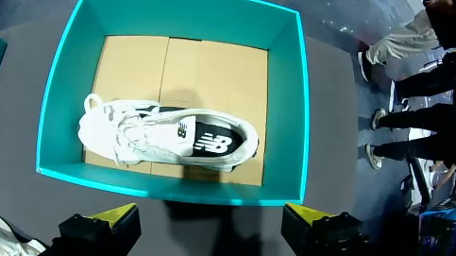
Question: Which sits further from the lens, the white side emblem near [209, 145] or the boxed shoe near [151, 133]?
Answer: white side emblem

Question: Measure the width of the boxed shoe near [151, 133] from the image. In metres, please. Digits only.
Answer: 0.073

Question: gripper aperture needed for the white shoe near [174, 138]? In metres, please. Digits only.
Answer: 0.073

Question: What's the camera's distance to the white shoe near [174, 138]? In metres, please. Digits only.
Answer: 0.258

